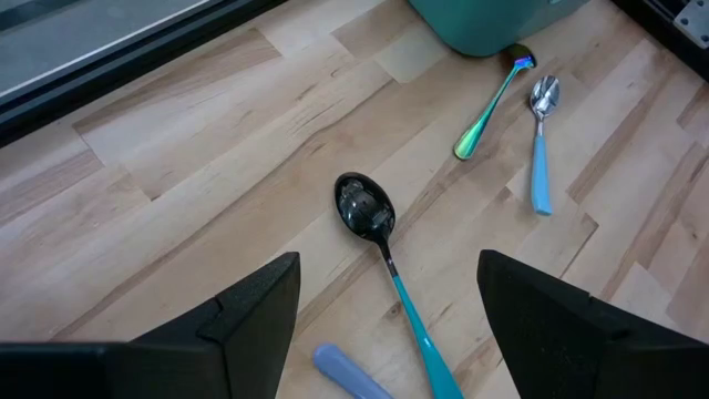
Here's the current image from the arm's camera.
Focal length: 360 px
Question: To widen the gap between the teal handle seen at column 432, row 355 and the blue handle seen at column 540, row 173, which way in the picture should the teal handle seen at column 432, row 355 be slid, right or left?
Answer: left

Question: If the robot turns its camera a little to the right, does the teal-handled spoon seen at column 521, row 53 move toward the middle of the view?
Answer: yes

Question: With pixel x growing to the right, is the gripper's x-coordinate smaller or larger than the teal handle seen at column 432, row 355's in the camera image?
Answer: smaller

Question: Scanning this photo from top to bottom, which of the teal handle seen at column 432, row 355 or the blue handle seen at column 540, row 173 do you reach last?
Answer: the teal handle

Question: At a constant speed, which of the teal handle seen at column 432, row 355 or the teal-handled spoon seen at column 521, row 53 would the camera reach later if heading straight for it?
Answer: the teal-handled spoon

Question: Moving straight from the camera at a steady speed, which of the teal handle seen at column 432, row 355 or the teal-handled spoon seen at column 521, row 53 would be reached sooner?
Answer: the teal handle

